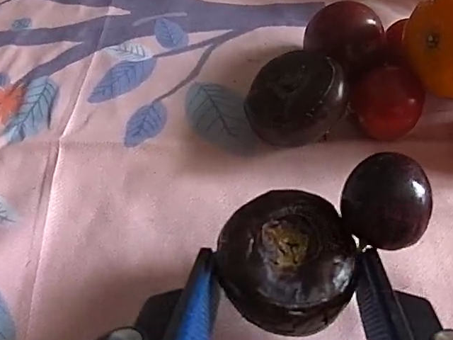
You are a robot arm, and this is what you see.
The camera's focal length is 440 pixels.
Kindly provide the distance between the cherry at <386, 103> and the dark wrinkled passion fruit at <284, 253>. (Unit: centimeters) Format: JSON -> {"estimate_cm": 8.3}
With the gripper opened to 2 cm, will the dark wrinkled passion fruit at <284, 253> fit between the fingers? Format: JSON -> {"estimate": false}
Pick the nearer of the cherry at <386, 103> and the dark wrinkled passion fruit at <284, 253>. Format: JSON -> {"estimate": "dark wrinkled passion fruit"}
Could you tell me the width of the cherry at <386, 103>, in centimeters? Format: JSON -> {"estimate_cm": 3.1}
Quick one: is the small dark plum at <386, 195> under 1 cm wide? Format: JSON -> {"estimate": false}
